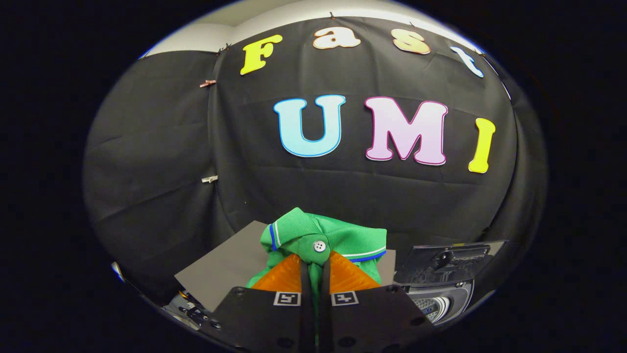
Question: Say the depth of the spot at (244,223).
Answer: Approximately 107.4 centimeters.

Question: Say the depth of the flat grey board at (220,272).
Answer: Approximately 23.6 centimeters.

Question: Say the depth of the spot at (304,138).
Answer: Approximately 73.6 centimeters.

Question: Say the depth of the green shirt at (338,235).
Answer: Approximately 13.9 centimeters.

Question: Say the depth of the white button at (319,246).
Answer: Approximately 12.6 centimeters.

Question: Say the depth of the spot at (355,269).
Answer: Approximately 9.9 centimeters.

